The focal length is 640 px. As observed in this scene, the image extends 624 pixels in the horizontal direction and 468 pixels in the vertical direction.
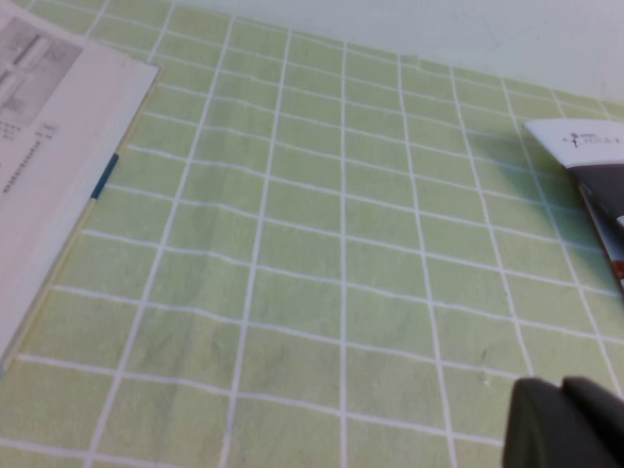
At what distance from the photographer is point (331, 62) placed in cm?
54.0

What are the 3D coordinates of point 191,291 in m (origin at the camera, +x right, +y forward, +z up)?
(-0.061, 0.326, -0.029)

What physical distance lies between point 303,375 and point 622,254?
252 mm

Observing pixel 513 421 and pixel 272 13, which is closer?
pixel 513 421

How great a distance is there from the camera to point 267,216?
0.38 metres

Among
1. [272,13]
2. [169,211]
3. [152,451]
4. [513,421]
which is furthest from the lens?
[272,13]

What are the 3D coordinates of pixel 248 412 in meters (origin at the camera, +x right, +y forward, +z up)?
(-0.028, 0.285, -0.079)

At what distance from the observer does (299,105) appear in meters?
0.48

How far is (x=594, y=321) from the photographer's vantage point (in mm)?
388

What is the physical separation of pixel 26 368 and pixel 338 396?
0.14m

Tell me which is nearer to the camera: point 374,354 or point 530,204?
point 374,354

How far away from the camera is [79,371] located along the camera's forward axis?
0.28 m

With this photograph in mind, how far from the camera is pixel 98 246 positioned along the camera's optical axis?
332 millimetres

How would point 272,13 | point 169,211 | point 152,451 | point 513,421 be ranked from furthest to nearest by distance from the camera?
1. point 272,13
2. point 169,211
3. point 152,451
4. point 513,421

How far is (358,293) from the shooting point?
0.36 m

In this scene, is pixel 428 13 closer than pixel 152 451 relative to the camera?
No

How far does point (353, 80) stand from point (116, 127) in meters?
0.21

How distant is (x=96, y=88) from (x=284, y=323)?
0.21m

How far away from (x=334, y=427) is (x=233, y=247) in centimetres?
11.7

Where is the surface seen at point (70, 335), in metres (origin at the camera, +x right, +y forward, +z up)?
(-0.109, 0.290, -0.046)

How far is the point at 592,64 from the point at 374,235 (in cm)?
33.1

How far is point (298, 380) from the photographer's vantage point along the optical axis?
30.4cm

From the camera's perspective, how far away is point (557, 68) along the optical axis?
598 millimetres
